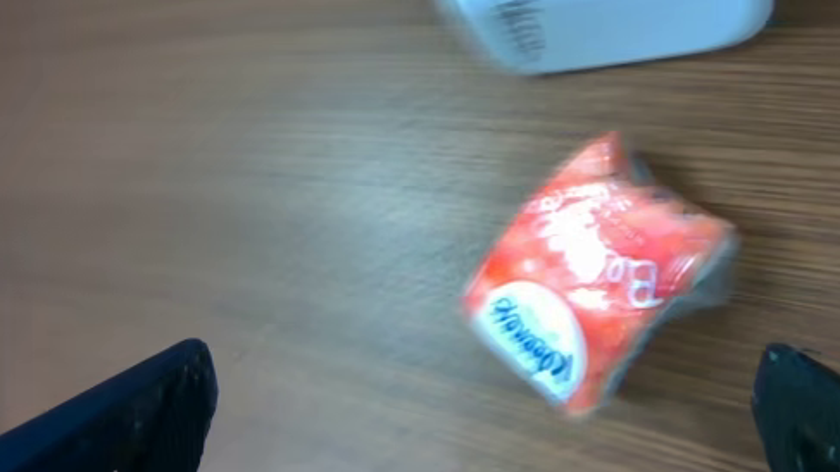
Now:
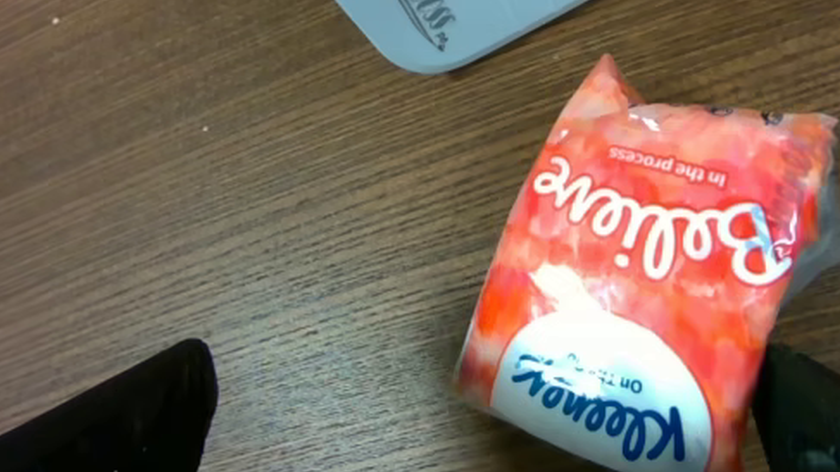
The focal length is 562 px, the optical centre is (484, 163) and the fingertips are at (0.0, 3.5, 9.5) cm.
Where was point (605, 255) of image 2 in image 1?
[562, 261]
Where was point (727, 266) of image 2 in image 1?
[625, 291]
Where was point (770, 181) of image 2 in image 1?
[668, 252]
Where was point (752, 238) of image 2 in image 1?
[645, 281]
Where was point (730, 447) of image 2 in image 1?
[591, 384]
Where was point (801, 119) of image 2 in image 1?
[705, 221]
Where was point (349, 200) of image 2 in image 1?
[442, 134]
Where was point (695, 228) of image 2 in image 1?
[616, 264]
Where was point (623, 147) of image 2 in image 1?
[596, 201]
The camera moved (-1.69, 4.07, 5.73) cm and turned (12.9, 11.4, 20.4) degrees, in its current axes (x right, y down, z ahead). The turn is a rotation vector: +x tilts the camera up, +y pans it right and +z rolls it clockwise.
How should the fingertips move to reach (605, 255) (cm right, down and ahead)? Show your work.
In image 1: (562, 261)
Lens distortion: small
Without the rotation = (562, 261) rotated by (-12.9, -11.4, -20.4) degrees = (507, 378)
Shift in y = 378 − 255 = 123 px
Pixels from centre = 378 − 163 = 215 px
Depth = (focal length × move down − pixels from centre × move ahead) / shift = (562 × 4.07 − 215 × 5.73) / 123 = (2287.34 − 1231.95) / 123 = 1055.39 / 123 = 8.6 cm
Right of the camera = (x − centre x) × depth / focal length = (605 − 484) × 8.6 / 562 = 1.9 cm
Down from the camera = (y − centre y) × depth / focal length = (255 − 163) × 8.6 / 562 = 1.4 cm
Offset = (right, down, depth) − fingertips = (1.9, 1.4, 8.6) − (0.0, 3.5, 9.5) = (1.9, -2.1, -0.9) cm
Between the fingers? no
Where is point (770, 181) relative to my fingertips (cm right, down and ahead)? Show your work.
In image 1: (668, 252)
Lens distortion: small
Without the rotation = (668, 252) rotated by (-12.9, -11.4, -20.4) degrees = (599, 326)
Shift in x = 599 − 770 = -171 px
Pixels from centre = 599 − 484 = 115 px
Depth = (focal length × move right − pixels from centre × move ahead) / shift = (562 × (-1.69) − 115 × 5.73) / (-171) = (-949.78 − 658.95) / (-171) = -1608.73 / (-171) = 9.4 cm
Right of the camera = (x − centre x) × depth / focal length = (770 − 484) × 9.4 / 562 = 4.8 cm
Down from the camera = (y − centre y) × depth / focal length = (181 − 163) × 9.4 / 562 = 0.3 cm
Offset = (right, down, depth) − fingertips = (4.8, 0.3, 9.4) − (0.0, 3.5, 9.5) = (4.8, -3.2, -0.1) cm
Between the fingers? no
